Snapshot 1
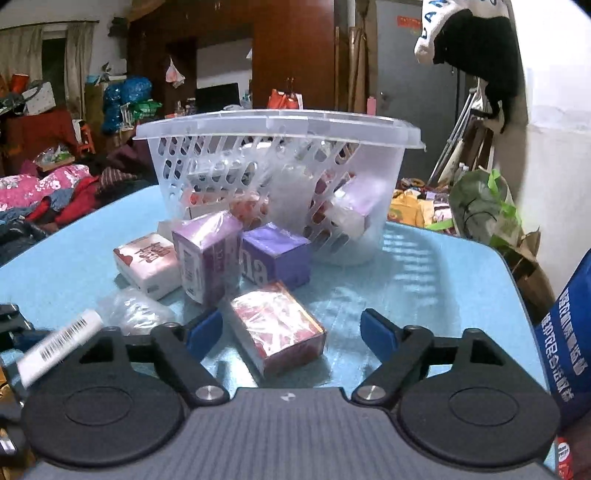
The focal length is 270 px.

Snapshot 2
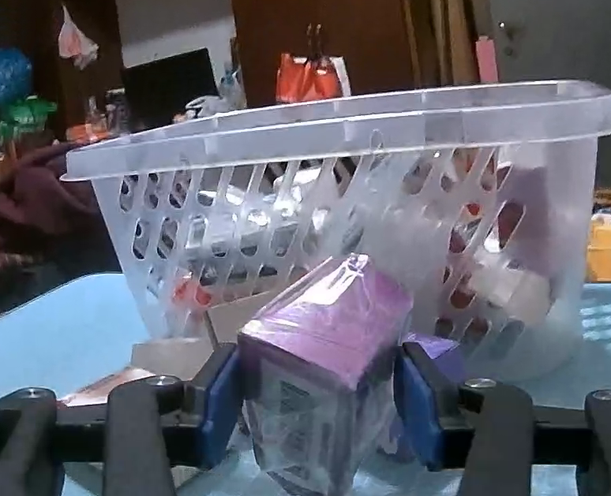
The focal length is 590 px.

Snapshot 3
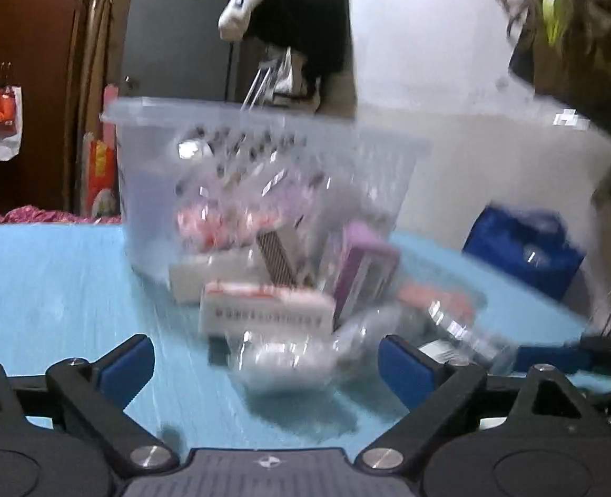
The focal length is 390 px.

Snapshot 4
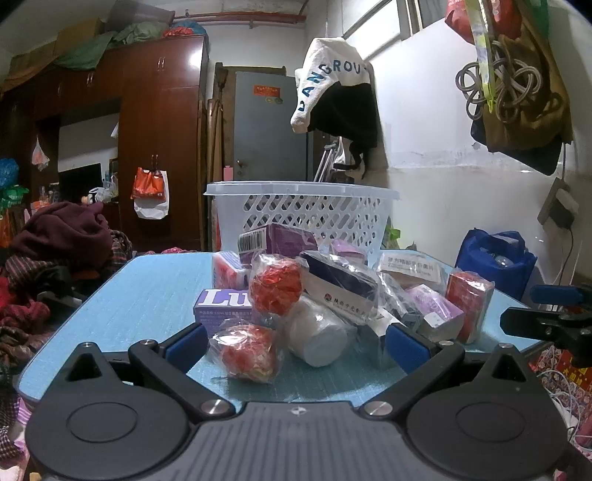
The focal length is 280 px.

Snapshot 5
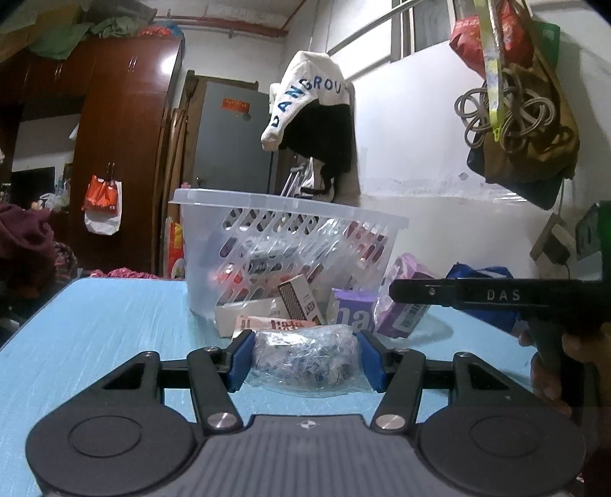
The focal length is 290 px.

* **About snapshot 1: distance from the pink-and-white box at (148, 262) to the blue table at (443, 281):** 26.0 cm
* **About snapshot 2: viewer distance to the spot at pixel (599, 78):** 229.0 cm
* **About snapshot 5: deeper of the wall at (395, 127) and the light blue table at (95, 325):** The wall
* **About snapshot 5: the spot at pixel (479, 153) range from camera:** 53.6 cm
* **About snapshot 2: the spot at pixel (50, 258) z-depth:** 102.4 cm
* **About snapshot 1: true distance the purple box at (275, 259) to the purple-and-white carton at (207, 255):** 4.8 cm
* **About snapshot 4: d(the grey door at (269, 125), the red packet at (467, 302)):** 276.5 cm
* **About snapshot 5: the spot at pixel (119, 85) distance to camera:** 160.6 cm
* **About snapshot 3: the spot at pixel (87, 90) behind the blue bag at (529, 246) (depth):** 137.1 cm
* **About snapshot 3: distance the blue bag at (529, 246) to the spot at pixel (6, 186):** 247.1 cm
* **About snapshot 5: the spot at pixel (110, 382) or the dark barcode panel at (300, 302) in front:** The spot at pixel (110, 382)
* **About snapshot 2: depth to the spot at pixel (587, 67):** 229.6 cm
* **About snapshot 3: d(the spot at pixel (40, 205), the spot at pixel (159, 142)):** 224.5 cm
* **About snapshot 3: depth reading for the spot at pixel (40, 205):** 192.5 cm
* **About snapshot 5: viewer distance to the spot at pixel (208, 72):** 233.2 cm
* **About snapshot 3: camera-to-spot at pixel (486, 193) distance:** 87.1 cm
